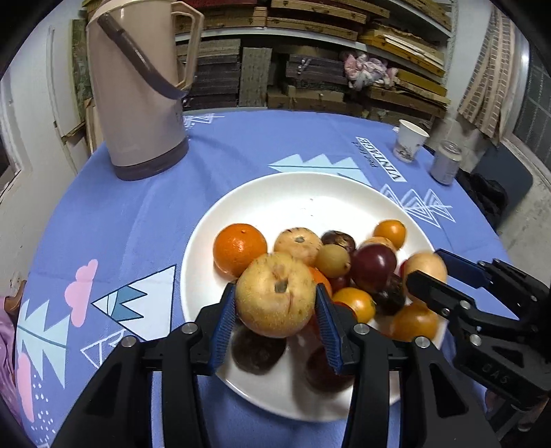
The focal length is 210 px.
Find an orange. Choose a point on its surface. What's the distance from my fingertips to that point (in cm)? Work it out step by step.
Where the fingertips would meet: pixel (276, 289), depth ~ 13.1 cm
Orange: pixel (240, 243), depth ~ 16.6 cm
Forward = object depth - fingertip depth = 16.6 - 13.1 = 3.5 cm
Right of the fingertips ~ -2.8 cm
Down from the fingertips ~ -2.8 cm
Total distance = sqrt(forward**2 + right**2 + down**2) = sqrt(3.5**2 + (-2.8)**2 + (-2.8)**2) = 5.3 cm
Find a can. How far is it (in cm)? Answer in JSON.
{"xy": [446, 162], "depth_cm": 32.3}
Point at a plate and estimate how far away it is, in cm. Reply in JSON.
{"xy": [322, 203], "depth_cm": 25.9}
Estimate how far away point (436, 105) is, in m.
0.979
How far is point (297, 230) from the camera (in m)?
0.190
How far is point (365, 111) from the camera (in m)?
1.122
